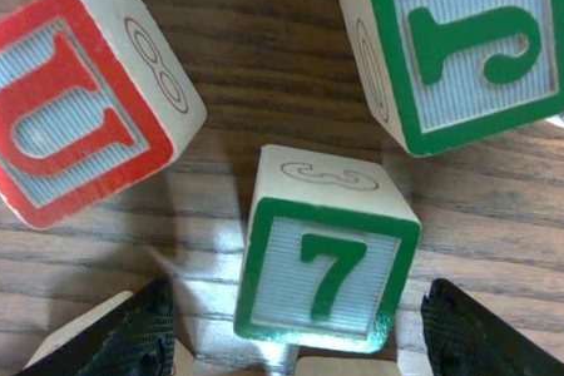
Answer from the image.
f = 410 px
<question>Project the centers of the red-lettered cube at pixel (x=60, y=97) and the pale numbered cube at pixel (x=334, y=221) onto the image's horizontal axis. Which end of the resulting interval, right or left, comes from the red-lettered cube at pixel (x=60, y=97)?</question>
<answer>left</answer>
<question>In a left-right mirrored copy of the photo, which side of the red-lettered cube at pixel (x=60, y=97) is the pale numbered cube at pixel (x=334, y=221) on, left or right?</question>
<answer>left</answer>
